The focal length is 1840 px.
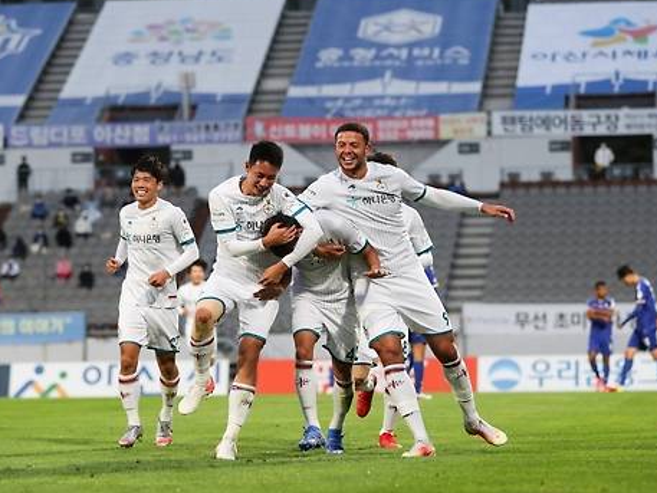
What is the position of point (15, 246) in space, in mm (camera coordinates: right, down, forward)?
(-10788, 0, 63061)

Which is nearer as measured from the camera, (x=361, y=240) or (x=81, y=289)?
(x=361, y=240)

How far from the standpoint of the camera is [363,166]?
15.8 m

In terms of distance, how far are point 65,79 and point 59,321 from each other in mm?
23976

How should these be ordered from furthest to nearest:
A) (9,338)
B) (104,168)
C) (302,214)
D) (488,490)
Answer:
(104,168) > (9,338) > (302,214) > (488,490)

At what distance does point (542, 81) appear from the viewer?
69.5m

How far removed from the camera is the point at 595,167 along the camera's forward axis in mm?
64652

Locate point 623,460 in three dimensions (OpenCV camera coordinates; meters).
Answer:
(2.39, 1.73, 14.90)

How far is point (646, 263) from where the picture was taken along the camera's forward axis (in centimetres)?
5904

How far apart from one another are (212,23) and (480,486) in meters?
65.2

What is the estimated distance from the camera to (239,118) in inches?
2737

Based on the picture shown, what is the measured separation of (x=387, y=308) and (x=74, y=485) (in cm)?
357

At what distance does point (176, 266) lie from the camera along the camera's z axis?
59.7 feet

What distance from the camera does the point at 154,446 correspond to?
59.8ft

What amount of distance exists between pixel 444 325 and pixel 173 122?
5325cm

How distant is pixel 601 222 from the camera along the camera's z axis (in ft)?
203

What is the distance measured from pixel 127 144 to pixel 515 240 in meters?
15.6

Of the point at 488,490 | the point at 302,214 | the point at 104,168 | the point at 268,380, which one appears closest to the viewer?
the point at 488,490

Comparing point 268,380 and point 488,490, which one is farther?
point 268,380

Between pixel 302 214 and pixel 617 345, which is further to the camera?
pixel 617 345

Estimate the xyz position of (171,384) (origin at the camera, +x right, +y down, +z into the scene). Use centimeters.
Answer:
(-163, 143, 1904)

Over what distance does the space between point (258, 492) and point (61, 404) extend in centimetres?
2257

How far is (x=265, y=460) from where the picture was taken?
607 inches
